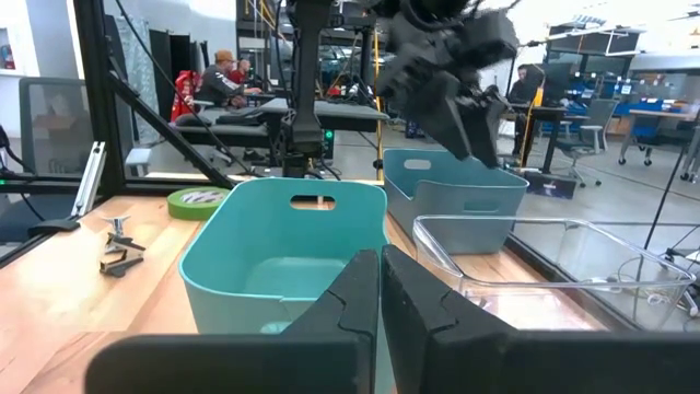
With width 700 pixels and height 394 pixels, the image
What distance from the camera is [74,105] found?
0.867 m

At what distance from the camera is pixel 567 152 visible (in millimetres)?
4366

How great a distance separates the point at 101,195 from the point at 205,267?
0.535 m

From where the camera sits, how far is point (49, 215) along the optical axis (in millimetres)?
651

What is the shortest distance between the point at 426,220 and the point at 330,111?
826mm

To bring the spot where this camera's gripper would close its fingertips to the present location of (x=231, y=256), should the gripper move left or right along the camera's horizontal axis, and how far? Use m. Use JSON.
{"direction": "left", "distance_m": 0.135}

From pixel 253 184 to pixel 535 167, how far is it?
4.676 m

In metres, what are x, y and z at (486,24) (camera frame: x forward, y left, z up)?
(0.345, -0.138, 0.172)

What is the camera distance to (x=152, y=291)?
417 millimetres

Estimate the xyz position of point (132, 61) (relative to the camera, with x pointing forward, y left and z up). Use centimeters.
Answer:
(481.2, 292.3, 188.6)

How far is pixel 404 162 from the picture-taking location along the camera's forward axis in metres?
0.745

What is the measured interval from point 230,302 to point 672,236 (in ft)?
12.917

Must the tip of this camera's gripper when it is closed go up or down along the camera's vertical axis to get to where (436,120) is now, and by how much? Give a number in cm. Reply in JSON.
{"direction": "up", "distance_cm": 9.4}

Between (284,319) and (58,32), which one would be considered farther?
(58,32)

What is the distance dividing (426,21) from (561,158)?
510.0 cm

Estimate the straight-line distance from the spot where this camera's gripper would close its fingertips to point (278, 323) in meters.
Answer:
0.139

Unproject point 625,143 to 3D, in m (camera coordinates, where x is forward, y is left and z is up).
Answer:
(4.876, -3.886, 0.773)

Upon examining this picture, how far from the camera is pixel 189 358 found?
3.4 centimetres

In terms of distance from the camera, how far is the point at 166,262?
1.587 feet

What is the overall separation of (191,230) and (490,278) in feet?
1.547

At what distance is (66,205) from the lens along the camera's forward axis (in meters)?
0.684

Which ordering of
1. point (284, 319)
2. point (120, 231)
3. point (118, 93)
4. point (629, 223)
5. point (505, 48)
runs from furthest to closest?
point (629, 223)
point (118, 93)
point (120, 231)
point (505, 48)
point (284, 319)

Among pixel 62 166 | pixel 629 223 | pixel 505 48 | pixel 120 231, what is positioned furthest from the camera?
pixel 629 223

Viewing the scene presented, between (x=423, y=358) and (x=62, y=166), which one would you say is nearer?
(x=423, y=358)

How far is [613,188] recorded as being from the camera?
419.5 cm

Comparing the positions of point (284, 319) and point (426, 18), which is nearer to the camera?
point (284, 319)

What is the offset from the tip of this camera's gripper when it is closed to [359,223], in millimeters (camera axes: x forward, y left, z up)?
(375, -7, -15)
